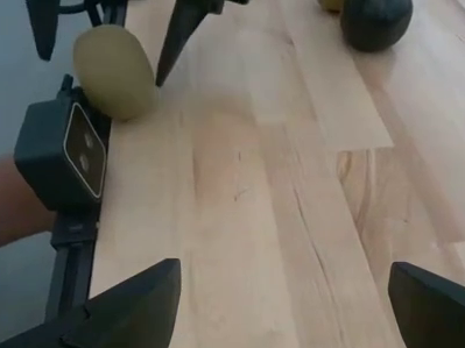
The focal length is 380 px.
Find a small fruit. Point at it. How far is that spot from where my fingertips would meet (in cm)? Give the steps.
Where the fingertips would meet: pixel (294, 274), depth ≈ 10.9 cm
Small fruit: pixel (374, 19), depth ≈ 29.9 cm
Forward = object depth − fingertip depth = 29.9 − 10.9 = 19.0 cm
Right of the fingertips ≈ 8.3 cm
Down from the fingertips ≈ -17.0 cm
Total distance = √(forward² + right² + down²) = √(19.0² + 8.3² + (-17.0)²) = 26.8 cm
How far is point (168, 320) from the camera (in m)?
0.10
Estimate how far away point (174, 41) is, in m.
0.25
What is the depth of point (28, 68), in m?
1.64
